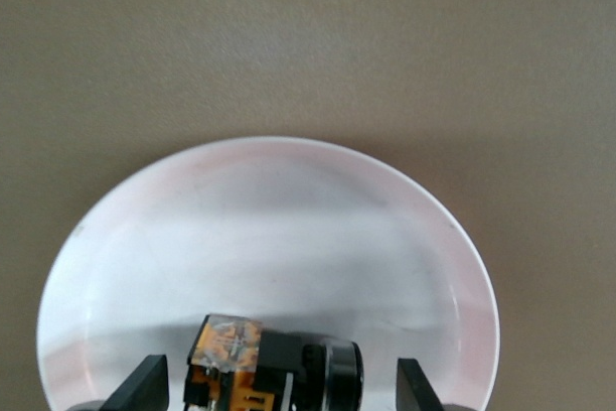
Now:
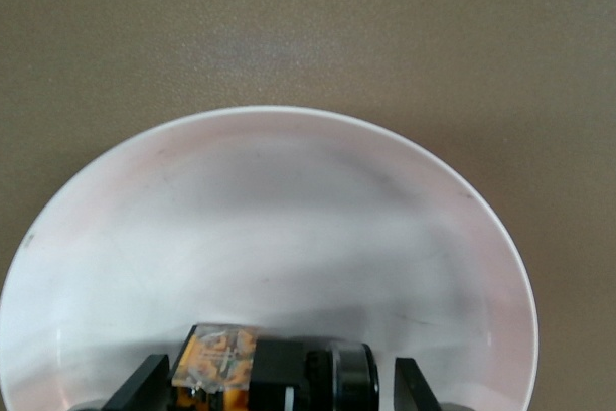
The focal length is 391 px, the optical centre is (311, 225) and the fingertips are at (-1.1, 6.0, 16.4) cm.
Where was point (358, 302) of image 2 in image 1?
[350, 305]
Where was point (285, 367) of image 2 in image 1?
[286, 356]
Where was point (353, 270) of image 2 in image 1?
[348, 277]
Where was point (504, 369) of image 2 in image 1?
[471, 364]
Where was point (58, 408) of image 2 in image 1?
[80, 378]
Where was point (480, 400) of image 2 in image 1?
[450, 389]
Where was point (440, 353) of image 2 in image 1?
[416, 350]
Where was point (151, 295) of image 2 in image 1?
[171, 286]
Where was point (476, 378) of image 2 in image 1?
[446, 372]
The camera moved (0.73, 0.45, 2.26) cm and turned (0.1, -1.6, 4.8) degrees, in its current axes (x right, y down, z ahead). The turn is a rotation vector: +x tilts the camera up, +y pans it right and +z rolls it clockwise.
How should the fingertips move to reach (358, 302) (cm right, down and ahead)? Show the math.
Same point in image 1: (350, 305)
Lens distortion: small
With the camera's turn undone = (350, 305) rotated by (-0.1, 1.6, -4.8) degrees = (368, 302)
Shift in x = 368 - 358 = 10 px
Pixels from centre = 368 - 311 = 57 px
Depth = (focal length * move right - pixels from centre * move ahead) / shift = (391 * 0.73 - 57 * 2.26) / 10 = (285.43 - 128.82) / 10 = 156.61 / 10 = 15.7 cm
Right of the camera = (x - centre x) * depth / focal length = (358 - 311) * 15.7 / 391 = 1.9 cm
Down from the camera = (y - centre y) * depth / focal length = (302 - 225) * 15.7 / 391 = 3.1 cm
From the fingertips = (right, down, depth) - fingertips = (1.9, 3.1, 15.7) - (-1.1, 6.0, 16.4) = (3.0, -2.9, -0.7) cm
Between the fingers? no
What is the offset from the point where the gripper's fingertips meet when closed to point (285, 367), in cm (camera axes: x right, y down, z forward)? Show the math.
Same point in image 1: (286, 356)
Lens distortion: small
With the camera's turn undone = (286, 356) rotated by (-0.1, 1.6, -4.8) degrees = (308, 358)
Shift in x = 308 - 285 = 23 px
Pixels from centre = 308 - 311 = -3 px
Depth = (focal length * move right - pixels from centre * move ahead) / shift = (391 * 0.73 - (-3) * 2.26) / 23 = (285.43 - (-6.78)) / 23 = 292.21 / 23 = 12.7 cm
Right of the camera = (x - centre x) * depth / focal length = (285 - 311) * 12.7 / 391 = -0.8 cm
Down from the camera = (y - centre y) * depth / focal length = (367 - 225) * 12.7 / 391 = 4.6 cm
From the fingertips = (right, down, depth) - fingertips = (-0.8, 4.6, 12.7) - (-1.1, 6.0, 16.4) = (0.3, -1.4, -3.7) cm
Between the fingers? maybe
